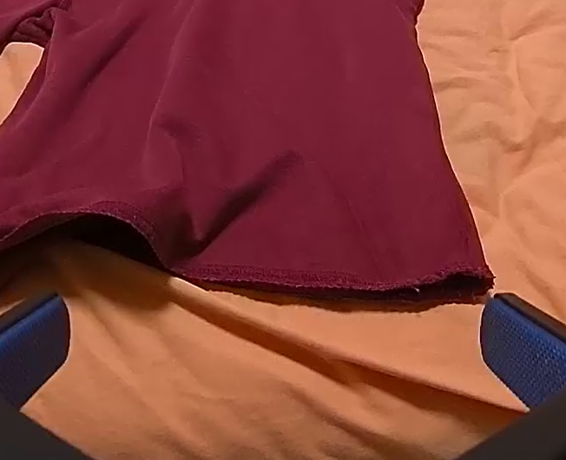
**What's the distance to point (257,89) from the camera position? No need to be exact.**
Approx. 17 in

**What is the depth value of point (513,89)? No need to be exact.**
Approx. 18 in

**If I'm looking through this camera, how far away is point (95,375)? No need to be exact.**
Approx. 13 in

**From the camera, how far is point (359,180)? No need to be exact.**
Approx. 15 in

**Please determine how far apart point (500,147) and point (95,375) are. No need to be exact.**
Approx. 12 in

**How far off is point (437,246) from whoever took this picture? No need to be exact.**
Approx. 14 in

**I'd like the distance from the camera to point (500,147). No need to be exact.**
Approx. 17 in

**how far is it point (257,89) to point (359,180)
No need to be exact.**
Approx. 4 in

